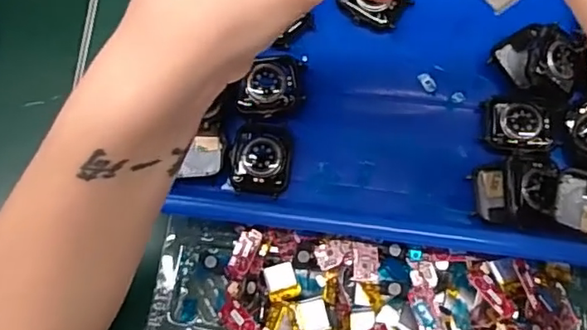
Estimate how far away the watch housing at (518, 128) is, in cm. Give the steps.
Opposite edges: (482, 125), (553, 125)
True span ≈ 4.3 cm
Span in pixels = 553 - 482 = 71 px
Focal length ≈ 580 px
Distance from the camera = focal length × true span / span in pixels = 580 × 4.3 / 71 = 35.1 cm
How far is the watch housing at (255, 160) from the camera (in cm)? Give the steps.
Opposite edges: (259, 124), (259, 195)
True span ≈ 4.3 cm
Span in pixels = 195 - 124 = 71 px
Distance from the camera = focal length × true span / span in pixels = 580 × 4.3 / 71 = 35.1 cm
